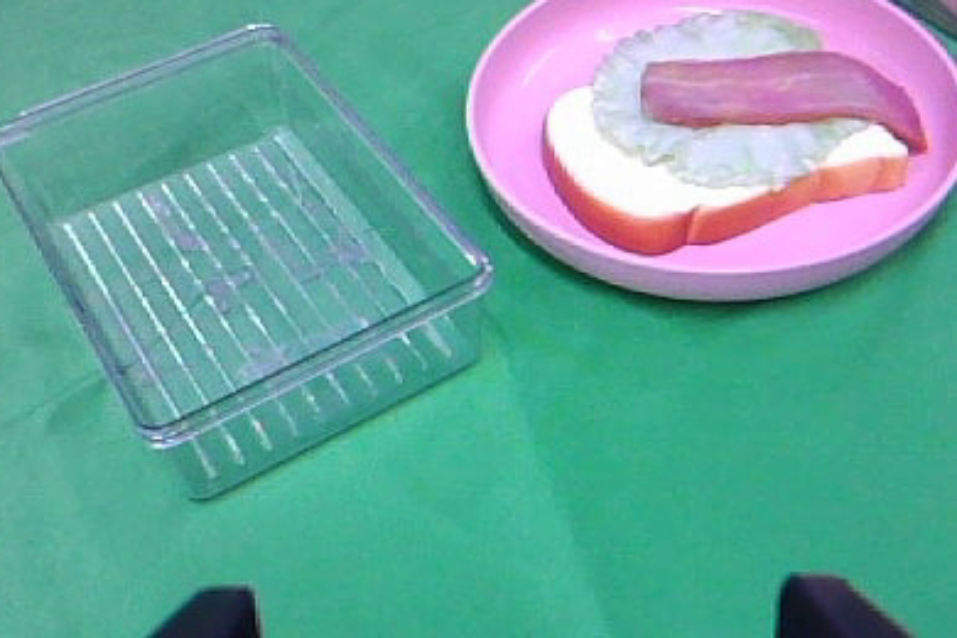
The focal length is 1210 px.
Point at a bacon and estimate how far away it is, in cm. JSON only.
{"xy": [791, 84], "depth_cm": 51.8}
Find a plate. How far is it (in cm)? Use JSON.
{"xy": [550, 47], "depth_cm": 56.5}
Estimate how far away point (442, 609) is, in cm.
39.9
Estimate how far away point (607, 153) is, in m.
0.506
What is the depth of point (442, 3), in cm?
62.3
